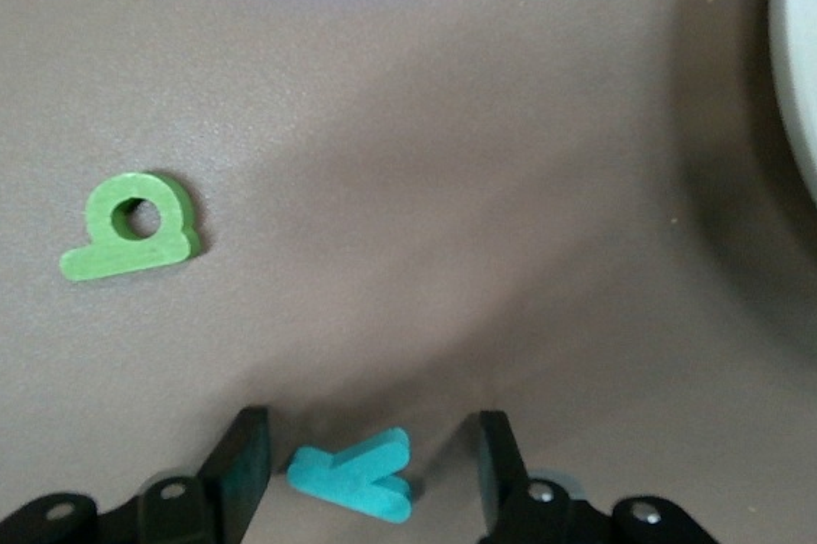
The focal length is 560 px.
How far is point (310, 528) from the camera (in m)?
0.158
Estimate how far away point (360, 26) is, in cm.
14.2
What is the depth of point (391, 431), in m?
0.154
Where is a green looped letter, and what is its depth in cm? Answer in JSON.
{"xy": [117, 251], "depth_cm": 13.8}
